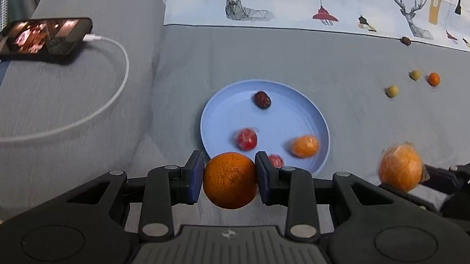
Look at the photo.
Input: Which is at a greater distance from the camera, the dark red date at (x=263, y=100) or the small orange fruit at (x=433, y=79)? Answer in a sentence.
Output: Of the dark red date at (x=263, y=100) and the small orange fruit at (x=433, y=79), the one farther from the camera is the small orange fruit.
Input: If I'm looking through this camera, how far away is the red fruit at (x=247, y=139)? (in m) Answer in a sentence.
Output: The red fruit at (x=247, y=139) lies at roughly 0.350 metres from the camera.
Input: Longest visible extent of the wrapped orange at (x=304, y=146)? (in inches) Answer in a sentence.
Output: The longest visible dimension of the wrapped orange at (x=304, y=146) is 1.9 inches.
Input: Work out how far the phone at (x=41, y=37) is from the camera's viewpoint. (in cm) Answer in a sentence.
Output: The phone at (x=41, y=37) is at a depth of 24.2 centimetres.
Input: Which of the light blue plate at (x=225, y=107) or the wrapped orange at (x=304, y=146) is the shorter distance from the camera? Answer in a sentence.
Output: Comparing the light blue plate at (x=225, y=107) with the wrapped orange at (x=304, y=146), the nearer to the camera is the wrapped orange.
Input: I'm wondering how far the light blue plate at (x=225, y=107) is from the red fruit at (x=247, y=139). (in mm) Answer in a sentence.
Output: The estimated distance from the light blue plate at (x=225, y=107) to the red fruit at (x=247, y=139) is 77 millimetres.
